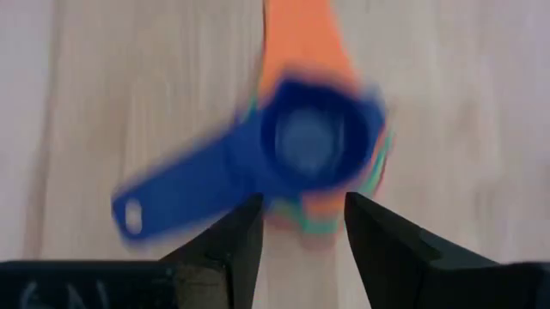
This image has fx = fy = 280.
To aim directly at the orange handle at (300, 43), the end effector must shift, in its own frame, up.
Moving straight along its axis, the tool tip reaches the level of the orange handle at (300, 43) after 12.1 cm.
